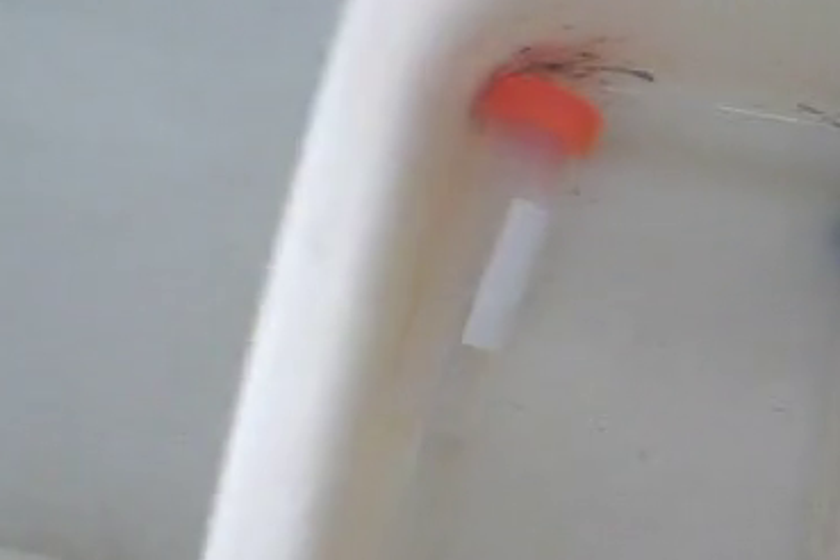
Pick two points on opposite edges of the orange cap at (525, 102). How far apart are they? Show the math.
Physical size ≈ 3.6 cm
Opposite edges: (485, 87), (599, 132)
Apparent size = √((599 - 485)² + (132 - 87)²) = 123 px
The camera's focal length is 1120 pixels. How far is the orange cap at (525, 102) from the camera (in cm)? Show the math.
Depth = focal length · physical size / apparent size = 1120 · 3.6 / 123 = 32.8 cm
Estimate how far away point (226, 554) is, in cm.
20.6
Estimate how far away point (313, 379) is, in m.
0.236
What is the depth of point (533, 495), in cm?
34.3
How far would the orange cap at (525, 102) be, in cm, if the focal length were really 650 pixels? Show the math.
Depth = focal length · physical size / apparent size = 650 · 3.6 / 123 = 19.0 cm
